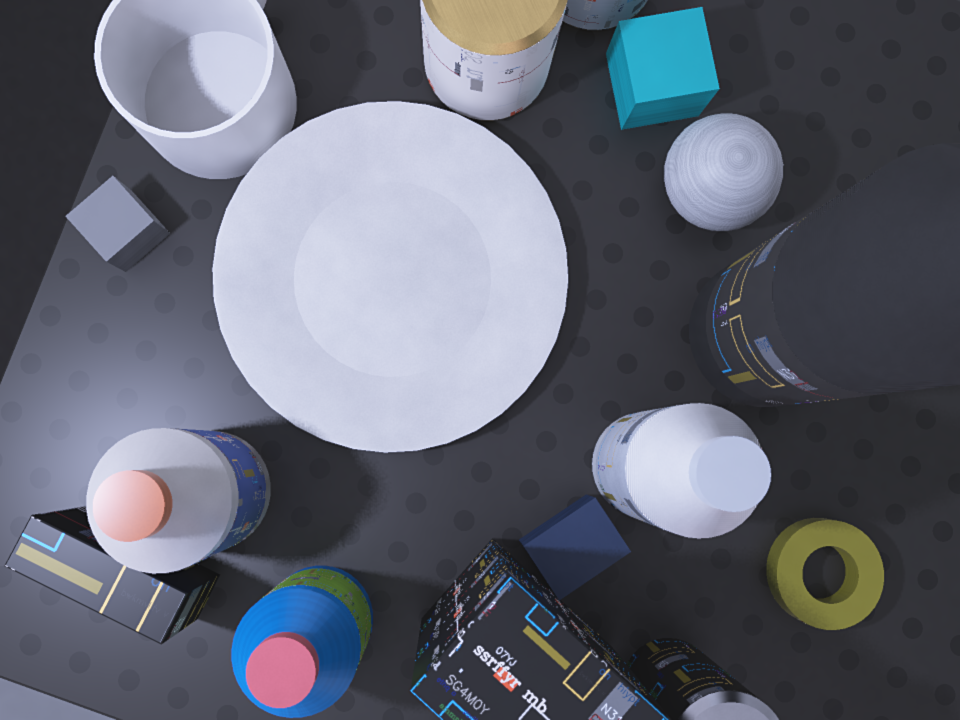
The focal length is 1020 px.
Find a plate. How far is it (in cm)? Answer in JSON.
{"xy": [390, 276], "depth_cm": 59.3}
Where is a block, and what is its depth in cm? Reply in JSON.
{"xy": [574, 546], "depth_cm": 55.1}
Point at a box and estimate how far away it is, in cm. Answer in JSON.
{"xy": [106, 582], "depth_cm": 50.6}
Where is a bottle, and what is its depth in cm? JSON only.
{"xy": [303, 642], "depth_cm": 44.9}
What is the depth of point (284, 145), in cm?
58.3
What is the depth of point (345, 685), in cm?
48.2
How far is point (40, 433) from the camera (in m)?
0.584
